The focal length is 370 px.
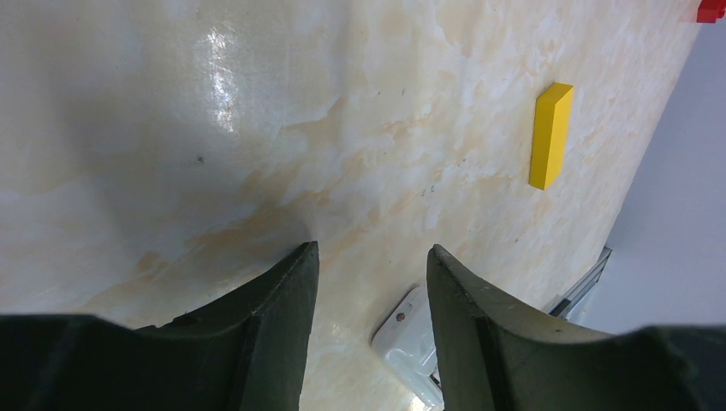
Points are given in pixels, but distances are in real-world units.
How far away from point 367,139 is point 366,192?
0.02 metres

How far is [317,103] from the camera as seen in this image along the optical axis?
0.13m

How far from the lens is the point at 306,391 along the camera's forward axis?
19.1cm

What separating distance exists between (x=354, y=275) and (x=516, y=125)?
5.70 inches

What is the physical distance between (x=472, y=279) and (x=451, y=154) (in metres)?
0.11

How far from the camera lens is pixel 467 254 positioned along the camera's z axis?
26.3 cm

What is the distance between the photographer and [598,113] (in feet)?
1.14

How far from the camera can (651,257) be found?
0.67m

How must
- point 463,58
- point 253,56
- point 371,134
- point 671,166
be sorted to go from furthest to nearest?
point 671,166 > point 463,58 > point 371,134 > point 253,56

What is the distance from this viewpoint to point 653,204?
64.5 centimetres

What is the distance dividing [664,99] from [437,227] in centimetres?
52.6

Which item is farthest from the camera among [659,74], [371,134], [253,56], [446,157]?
[659,74]

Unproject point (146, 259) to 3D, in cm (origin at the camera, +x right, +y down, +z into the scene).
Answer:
(-6.5, 1.6, 10.7)

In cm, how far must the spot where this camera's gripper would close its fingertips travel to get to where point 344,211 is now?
2.2

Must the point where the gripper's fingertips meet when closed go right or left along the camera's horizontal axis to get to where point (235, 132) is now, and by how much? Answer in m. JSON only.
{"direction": "left", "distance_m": 0.040}

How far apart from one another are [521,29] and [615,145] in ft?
1.06

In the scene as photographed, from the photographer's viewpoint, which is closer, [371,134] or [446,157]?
[371,134]

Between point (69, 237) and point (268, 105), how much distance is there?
63mm

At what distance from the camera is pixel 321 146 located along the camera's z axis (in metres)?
0.14

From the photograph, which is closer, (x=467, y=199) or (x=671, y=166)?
(x=467, y=199)

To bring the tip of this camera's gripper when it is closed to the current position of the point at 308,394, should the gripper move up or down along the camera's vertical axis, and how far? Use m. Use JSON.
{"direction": "down", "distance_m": 0.080}

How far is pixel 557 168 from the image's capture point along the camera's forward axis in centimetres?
28.1

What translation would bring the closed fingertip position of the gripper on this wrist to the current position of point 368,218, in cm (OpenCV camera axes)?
(0.0, -1.3, 2.1)

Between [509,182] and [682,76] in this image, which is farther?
[682,76]

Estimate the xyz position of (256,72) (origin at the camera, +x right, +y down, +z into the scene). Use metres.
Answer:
(-0.033, -0.039, 0.108)

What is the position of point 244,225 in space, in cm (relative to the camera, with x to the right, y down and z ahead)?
(-4.3, 0.7, 12.6)

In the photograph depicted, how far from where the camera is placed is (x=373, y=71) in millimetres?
139
